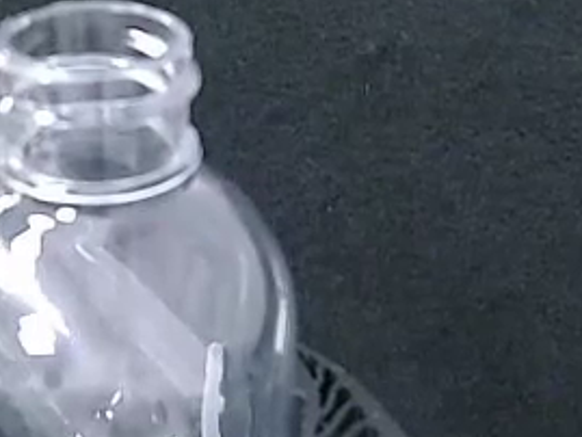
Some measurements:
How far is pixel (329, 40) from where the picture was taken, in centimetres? 23.0
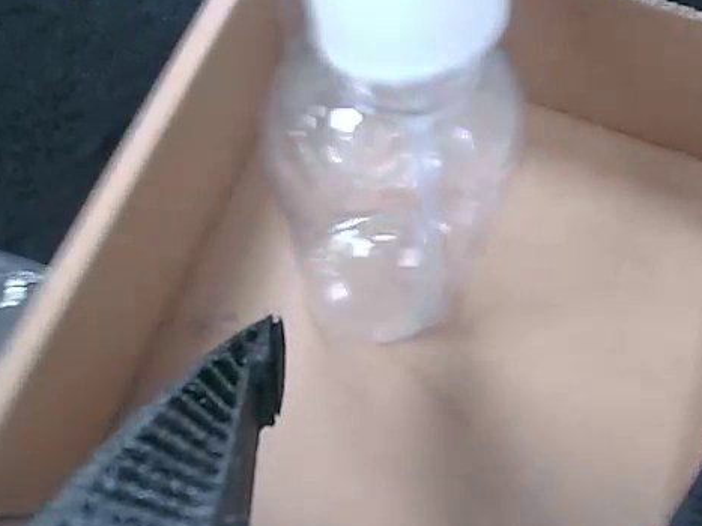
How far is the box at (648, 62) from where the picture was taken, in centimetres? 16.7
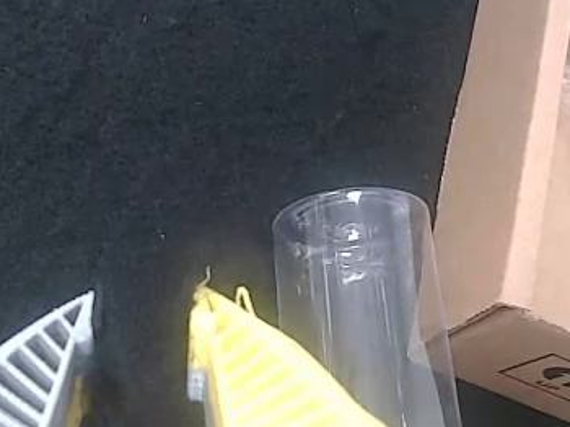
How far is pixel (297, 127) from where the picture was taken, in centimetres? 24.1
